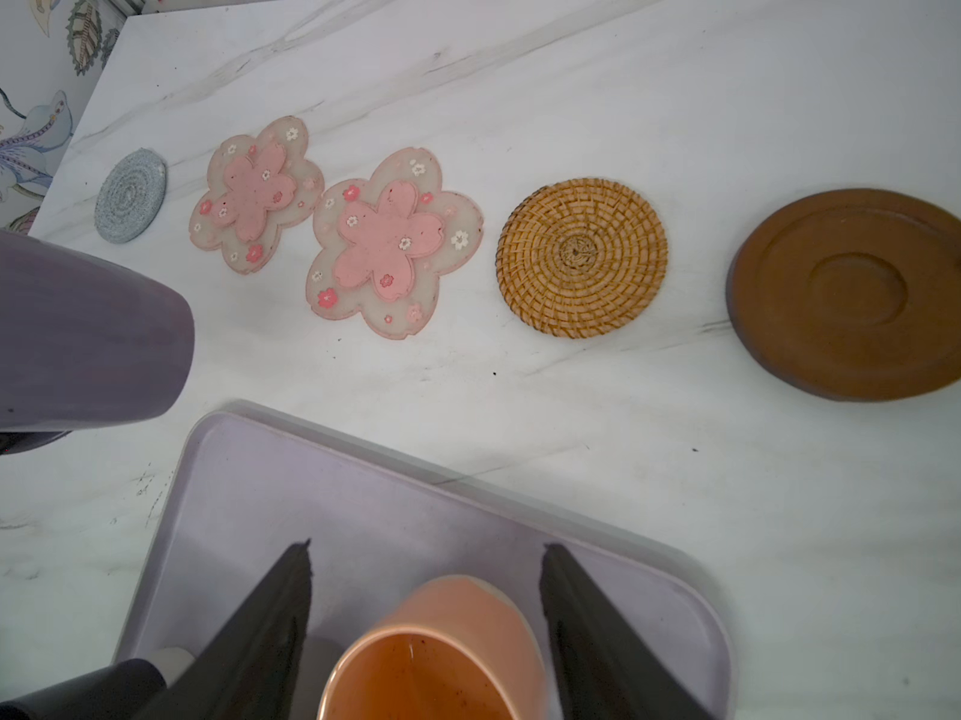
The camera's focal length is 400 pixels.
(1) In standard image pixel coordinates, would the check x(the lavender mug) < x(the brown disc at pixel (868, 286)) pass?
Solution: Yes.
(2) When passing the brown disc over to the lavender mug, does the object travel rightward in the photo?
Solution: No.
